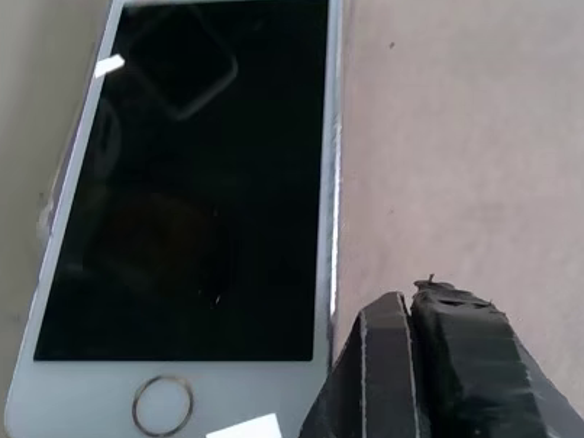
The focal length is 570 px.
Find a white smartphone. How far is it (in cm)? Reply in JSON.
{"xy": [178, 334], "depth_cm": 10.7}
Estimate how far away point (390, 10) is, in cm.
15.9
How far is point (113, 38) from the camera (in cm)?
14.0
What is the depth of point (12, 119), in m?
0.148
